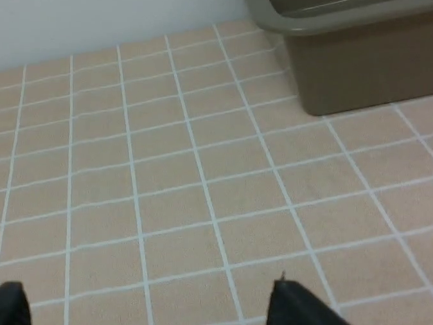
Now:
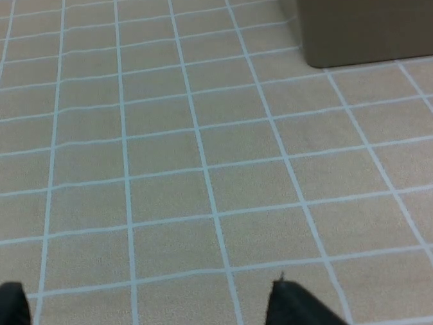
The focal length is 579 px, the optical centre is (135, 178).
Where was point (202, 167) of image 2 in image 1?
[211, 220]
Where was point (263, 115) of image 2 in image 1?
[267, 166]
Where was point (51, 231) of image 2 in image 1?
[72, 293]
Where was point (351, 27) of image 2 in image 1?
[344, 77]
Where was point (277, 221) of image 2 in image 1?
[287, 270]
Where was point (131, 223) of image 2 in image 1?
[147, 280]
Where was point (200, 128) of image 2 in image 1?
[208, 182]
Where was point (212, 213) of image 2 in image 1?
[224, 266]
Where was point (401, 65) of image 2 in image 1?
[396, 108]
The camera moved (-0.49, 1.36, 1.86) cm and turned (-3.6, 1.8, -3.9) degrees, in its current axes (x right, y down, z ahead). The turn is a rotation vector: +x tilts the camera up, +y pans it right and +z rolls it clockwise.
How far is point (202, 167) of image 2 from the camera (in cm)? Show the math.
Same point in image 1: (211, 220)
Lens distortion: small
Corrected for the turn = (211, 220) rotated by (3.6, -1.8, 3.9) degrees = (191, 188)
Parallax in y = 188 − 167 = 21 px
Pixels from centre = 188 − 178 = 10 px
Depth = (focal length × move down − pixels from centre × move ahead) ÷ parallax = (579 × 1.36 − 10 × 1.86) ÷ 21 = (787.44 − 18.6) ÷ 21 = 768.84 ÷ 21 = 36.6 cm
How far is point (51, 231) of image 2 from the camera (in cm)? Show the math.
Same point in image 1: (72, 293)
Lens distortion: small
Corrected for the turn = (72, 293) rotated by (3.6, -1.8, 3.9) degrees = (48, 251)
Parallax in y = 251 − 231 = 20 px
Pixels from centre = 251 − 178 = 73 px
Depth = (focal length × move down − pixels from centre × move ahead) ÷ parallax = (579 × 1.36 − 73 × 1.86) ÷ 20 = (787.44 − 135.78) ÷ 20 = 651.66 ÷ 20 = 32.6 cm
